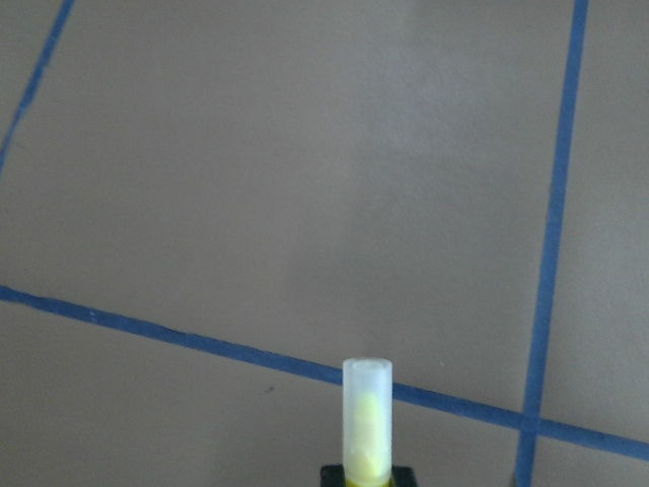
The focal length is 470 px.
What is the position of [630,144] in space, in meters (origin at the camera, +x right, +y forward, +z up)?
(0.209, 0.321, 0.067)

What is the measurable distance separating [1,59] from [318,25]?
0.26 m

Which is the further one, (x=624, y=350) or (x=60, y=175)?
(x=60, y=175)

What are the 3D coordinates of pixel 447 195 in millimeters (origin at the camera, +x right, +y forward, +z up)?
(84, 323, 32)

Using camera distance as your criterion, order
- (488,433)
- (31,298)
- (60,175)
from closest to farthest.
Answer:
(488,433)
(31,298)
(60,175)

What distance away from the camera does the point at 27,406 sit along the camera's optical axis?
311 mm

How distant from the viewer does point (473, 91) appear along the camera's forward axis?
1.116 ft

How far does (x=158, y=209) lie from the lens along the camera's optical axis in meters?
0.34

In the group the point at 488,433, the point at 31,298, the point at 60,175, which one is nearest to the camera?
the point at 488,433

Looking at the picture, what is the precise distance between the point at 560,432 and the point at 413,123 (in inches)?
8.75

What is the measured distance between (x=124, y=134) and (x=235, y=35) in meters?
0.12

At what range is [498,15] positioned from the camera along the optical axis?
35.3 cm

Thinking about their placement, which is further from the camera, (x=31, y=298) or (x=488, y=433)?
(x=31, y=298)

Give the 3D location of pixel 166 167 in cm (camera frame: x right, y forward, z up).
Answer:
(-11.7, 34.6, 5.5)

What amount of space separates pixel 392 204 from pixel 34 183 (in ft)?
0.88

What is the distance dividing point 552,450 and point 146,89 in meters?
0.38

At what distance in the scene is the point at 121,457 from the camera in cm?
29.8

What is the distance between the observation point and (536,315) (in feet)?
0.98

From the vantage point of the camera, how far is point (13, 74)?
377 mm

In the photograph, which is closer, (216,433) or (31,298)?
(216,433)

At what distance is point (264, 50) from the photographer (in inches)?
14.28

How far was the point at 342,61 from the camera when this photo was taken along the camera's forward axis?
35.5cm

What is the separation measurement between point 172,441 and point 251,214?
0.16 meters
